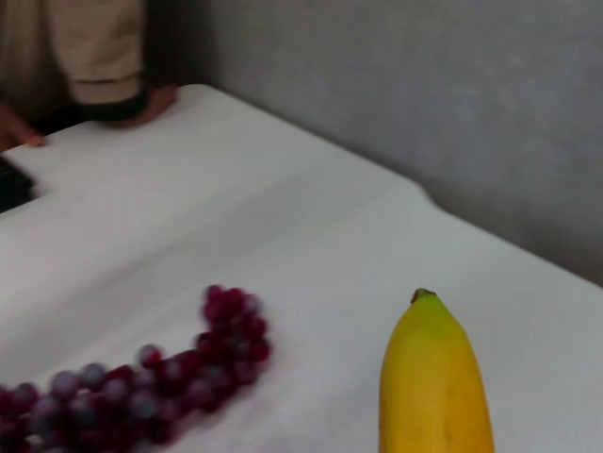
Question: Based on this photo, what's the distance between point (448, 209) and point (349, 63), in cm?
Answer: About 18.8 centimeters

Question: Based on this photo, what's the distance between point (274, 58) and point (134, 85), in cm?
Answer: About 17.2 centimeters

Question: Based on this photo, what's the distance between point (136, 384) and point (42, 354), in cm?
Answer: About 11.6 centimeters

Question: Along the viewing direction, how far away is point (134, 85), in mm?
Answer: About 689 millimeters

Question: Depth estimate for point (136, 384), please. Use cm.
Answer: About 35.8 centimeters

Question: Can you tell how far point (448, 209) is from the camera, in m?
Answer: About 0.606 meters

